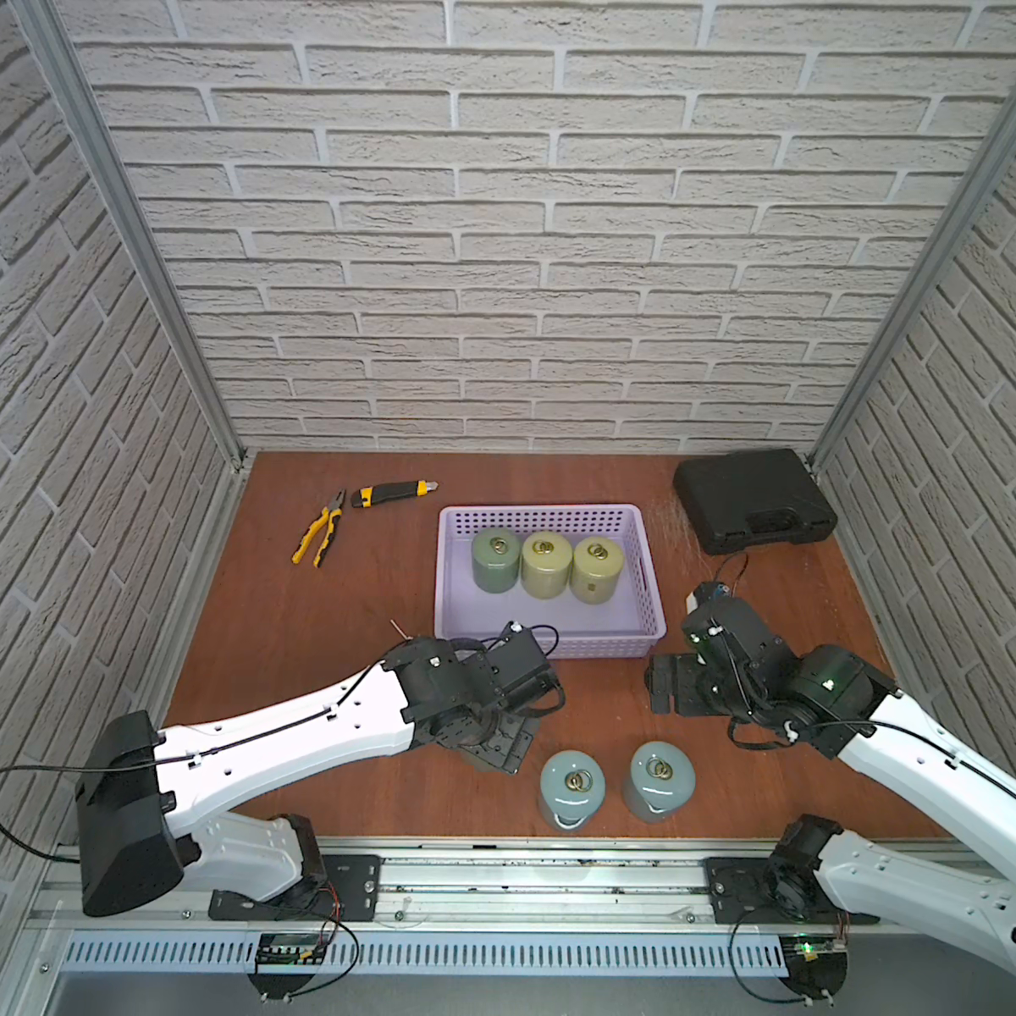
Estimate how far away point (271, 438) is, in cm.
124.0
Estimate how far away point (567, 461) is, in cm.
122.2
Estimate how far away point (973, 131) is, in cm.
81.0
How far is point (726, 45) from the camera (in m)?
0.74
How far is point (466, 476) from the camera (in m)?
1.21
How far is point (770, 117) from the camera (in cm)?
80.1
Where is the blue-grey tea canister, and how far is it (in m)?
(574, 784), 0.746 m
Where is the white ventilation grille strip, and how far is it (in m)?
(225, 952), 0.715 m
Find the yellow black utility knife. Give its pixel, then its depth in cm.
(367, 497), 113.8 cm
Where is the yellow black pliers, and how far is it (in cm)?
(333, 512), 111.7 cm
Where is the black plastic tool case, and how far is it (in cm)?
(731, 503), 107.3 cm
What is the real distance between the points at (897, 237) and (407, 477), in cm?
89.1
